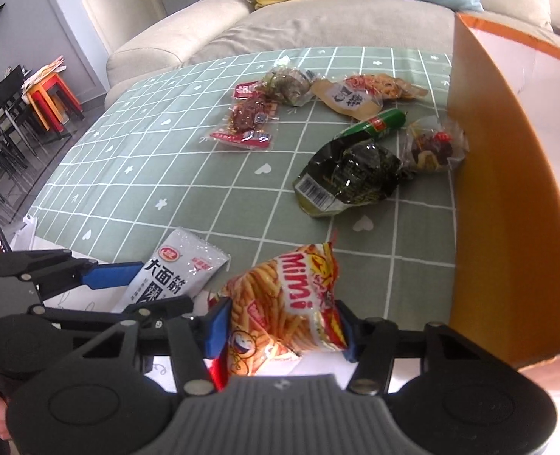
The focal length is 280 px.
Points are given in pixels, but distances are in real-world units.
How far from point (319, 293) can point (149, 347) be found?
73mm

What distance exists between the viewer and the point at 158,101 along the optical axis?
43.9 centimetres

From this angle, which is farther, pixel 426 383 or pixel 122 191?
pixel 122 191

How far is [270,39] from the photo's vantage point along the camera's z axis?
1.690ft

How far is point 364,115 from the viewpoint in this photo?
256mm

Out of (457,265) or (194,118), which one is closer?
(457,265)

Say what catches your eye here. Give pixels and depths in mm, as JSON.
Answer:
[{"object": "mimi snack bag", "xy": [287, 302], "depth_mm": 118}]

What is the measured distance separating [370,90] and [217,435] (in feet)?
1.013

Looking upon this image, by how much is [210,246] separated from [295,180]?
8.5 centimetres

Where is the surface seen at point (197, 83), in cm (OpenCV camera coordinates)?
(-14.4, -25.2, 43.5)

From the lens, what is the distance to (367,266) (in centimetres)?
18.1

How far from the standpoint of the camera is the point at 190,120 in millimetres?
354

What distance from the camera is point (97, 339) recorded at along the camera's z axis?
0.069 meters

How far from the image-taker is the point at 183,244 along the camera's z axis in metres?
0.221

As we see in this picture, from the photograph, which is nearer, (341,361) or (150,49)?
(341,361)

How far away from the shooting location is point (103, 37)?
1.563 metres

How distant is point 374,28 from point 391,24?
0.166 ft

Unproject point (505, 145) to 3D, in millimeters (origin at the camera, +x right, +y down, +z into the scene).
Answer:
(103, -39, 95)
